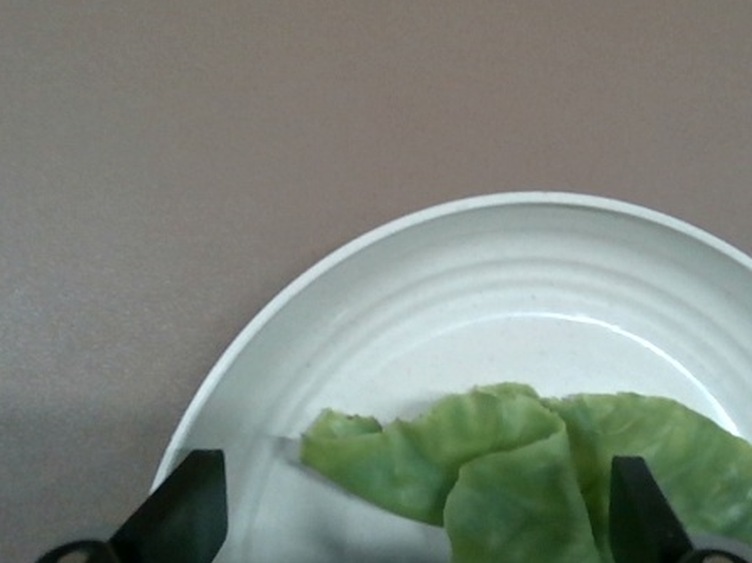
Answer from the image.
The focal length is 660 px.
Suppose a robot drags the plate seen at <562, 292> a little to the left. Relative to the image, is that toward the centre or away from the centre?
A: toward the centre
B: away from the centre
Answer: A
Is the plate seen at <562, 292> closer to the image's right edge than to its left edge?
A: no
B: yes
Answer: B
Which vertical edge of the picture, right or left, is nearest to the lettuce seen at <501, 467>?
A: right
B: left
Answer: A
